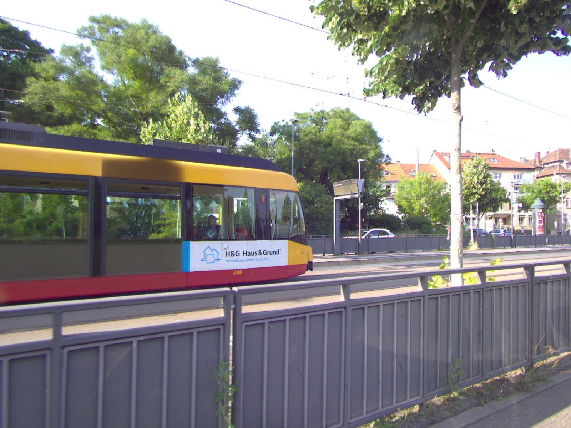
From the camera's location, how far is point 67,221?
259 inches

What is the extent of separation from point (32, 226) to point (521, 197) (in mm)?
75340

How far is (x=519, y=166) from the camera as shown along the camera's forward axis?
70945 millimetres

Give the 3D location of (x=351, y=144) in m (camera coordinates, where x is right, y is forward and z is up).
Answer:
(4.79, 25.75, 4.88)

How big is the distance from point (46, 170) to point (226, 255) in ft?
12.8

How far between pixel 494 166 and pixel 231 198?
7406 centimetres

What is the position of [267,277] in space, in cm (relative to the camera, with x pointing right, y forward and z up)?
(-47, 909, -158)

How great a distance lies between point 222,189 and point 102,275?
4535 mm

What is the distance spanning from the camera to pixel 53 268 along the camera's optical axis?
253 inches

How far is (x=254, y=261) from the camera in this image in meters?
8.62

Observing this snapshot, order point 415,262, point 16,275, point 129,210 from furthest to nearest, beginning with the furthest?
point 415,262
point 129,210
point 16,275

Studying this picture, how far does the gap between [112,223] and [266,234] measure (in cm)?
359

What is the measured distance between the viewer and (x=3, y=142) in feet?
20.4

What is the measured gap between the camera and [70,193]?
6.61 metres

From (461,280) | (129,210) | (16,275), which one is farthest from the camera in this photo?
(461,280)

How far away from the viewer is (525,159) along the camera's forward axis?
79.4 metres

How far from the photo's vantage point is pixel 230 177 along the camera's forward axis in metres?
8.38

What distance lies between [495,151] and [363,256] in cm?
7419

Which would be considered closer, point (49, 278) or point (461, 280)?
point (49, 278)

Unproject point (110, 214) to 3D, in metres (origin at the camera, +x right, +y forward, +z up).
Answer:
(-3.50, 6.95, -0.01)

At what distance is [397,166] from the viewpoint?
71351 mm

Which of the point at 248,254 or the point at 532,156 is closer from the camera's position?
the point at 248,254

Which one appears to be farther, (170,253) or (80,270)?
(170,253)
